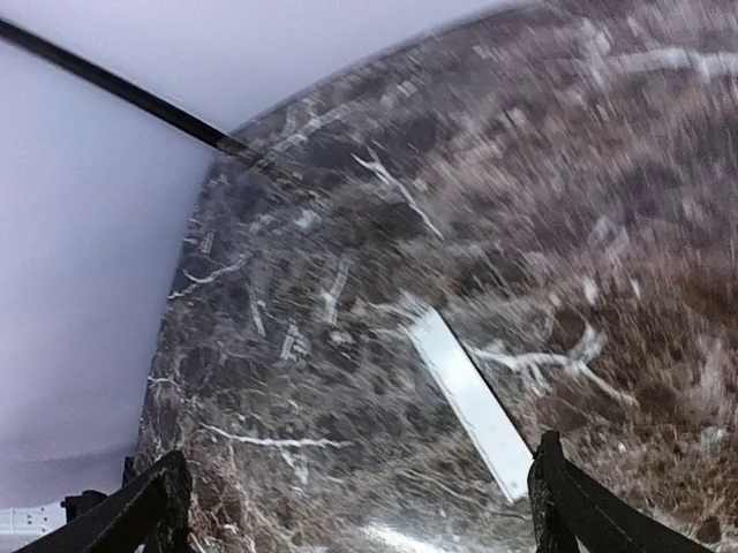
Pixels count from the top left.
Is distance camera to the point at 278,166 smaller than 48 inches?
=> Yep.
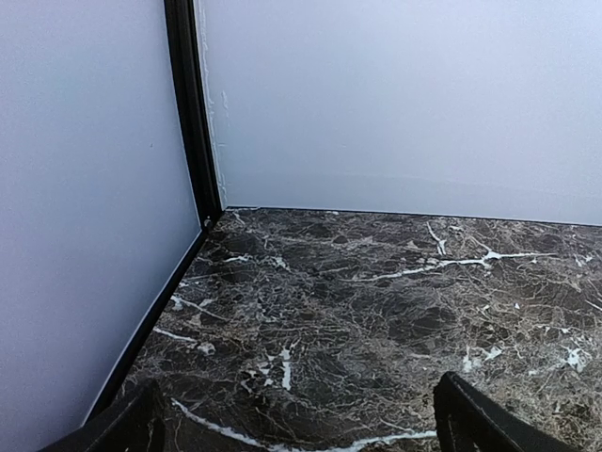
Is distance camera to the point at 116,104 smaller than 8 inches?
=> Nope.
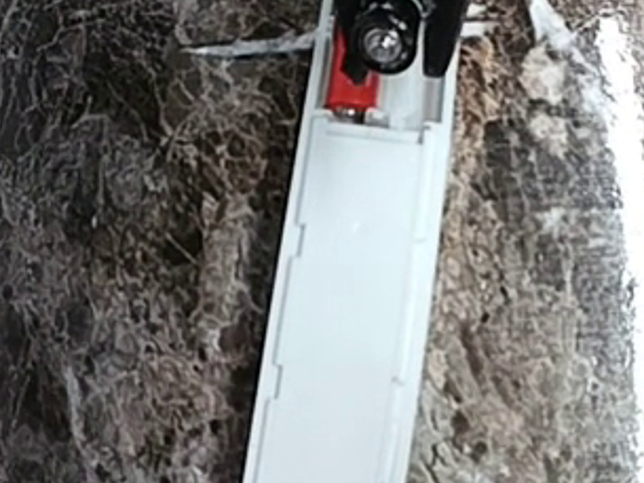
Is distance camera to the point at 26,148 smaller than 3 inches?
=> Nope.
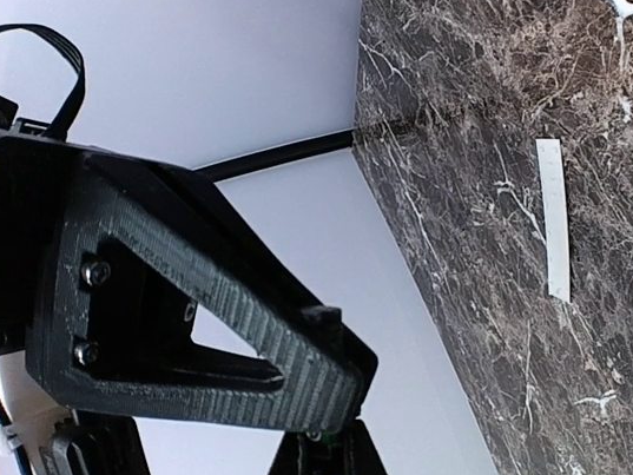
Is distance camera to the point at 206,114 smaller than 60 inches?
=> Yep.
